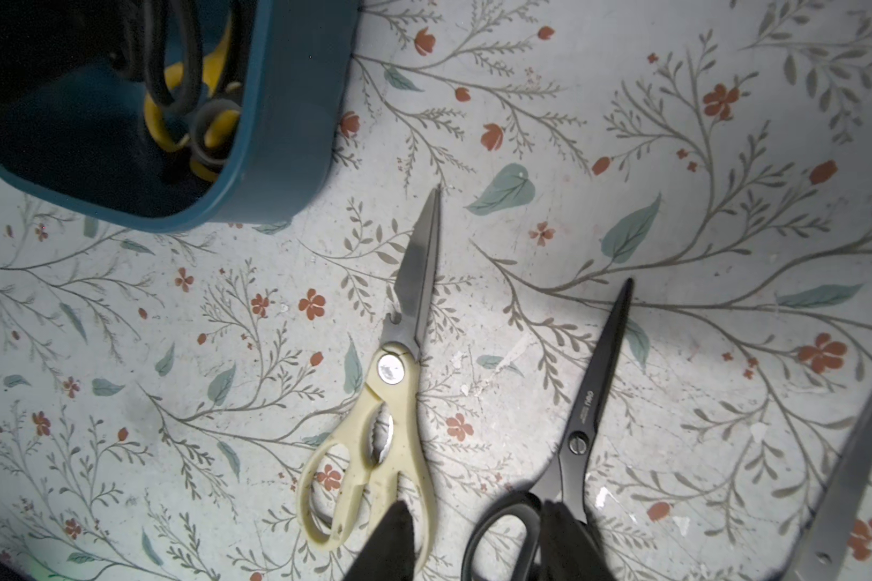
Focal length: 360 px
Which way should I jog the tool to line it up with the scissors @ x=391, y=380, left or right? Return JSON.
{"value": "left"}
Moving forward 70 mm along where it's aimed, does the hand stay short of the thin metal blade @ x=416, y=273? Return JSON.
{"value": true}
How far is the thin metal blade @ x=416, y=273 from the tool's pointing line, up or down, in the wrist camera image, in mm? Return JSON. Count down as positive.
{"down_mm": -23}
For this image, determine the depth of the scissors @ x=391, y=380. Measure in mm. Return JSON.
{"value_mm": 186}
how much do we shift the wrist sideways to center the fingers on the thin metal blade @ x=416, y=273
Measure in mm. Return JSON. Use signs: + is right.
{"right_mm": -34}
